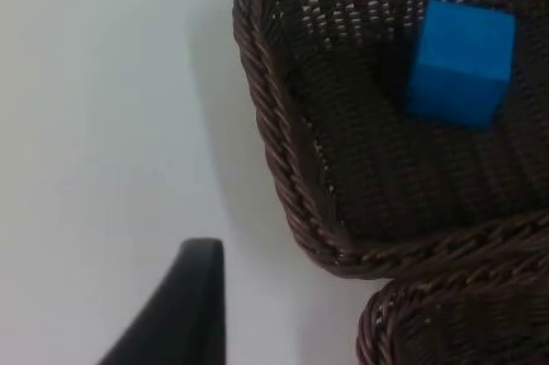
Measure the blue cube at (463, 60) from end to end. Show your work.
Physical size ≈ 6.9 cm
Opposite edges: (451, 122), (474, 7)
Size in pixels = √((474 - 451)² + (122 - 7)²) = 117 px
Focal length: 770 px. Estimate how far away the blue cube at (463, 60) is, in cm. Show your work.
Distance = focal length × physical size / size in pixels = 770 × 6.9 / 117 = 45.4 cm
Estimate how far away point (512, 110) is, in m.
0.473
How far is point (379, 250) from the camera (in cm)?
36.8
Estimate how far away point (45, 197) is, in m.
0.450
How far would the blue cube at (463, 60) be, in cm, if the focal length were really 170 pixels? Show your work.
Distance = focal length × physical size / size in pixels = 170 × 6.9 / 117 = 10.0 cm
